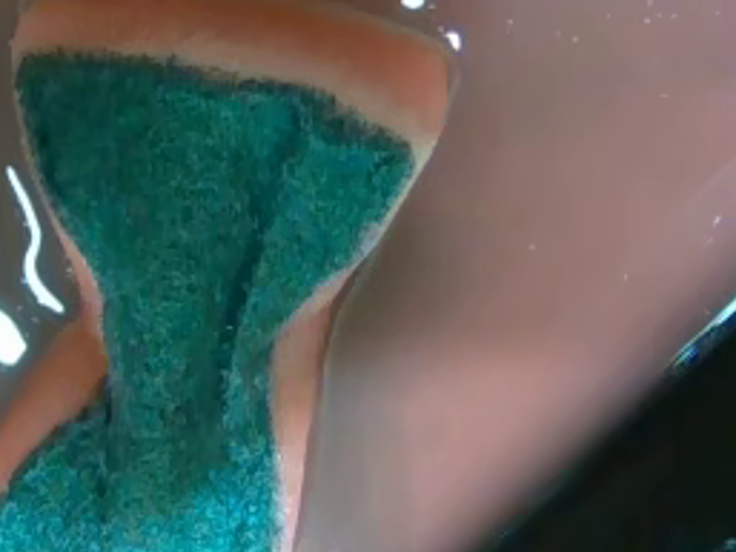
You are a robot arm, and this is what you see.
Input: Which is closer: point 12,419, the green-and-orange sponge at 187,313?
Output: green-and-orange sponge at 187,313
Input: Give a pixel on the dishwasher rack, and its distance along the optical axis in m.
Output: Dishwasher rack not visible.
